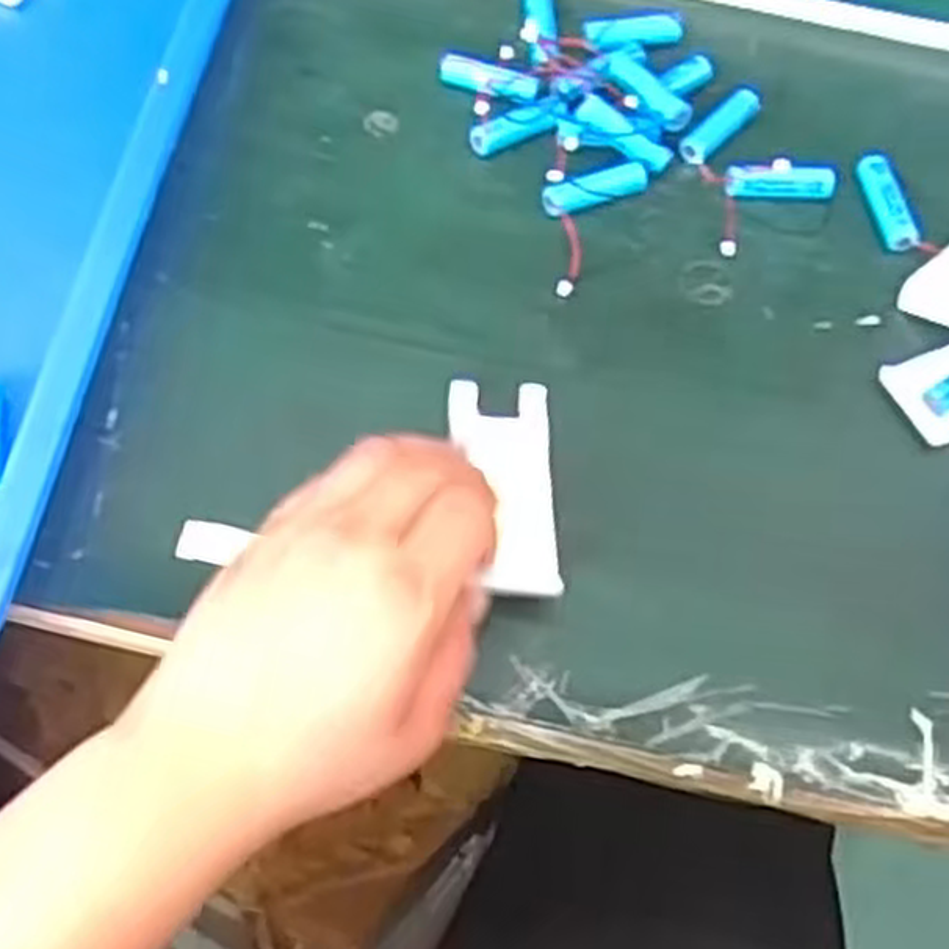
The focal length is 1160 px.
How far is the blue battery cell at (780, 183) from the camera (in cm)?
55.1
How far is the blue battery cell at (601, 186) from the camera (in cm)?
54.7
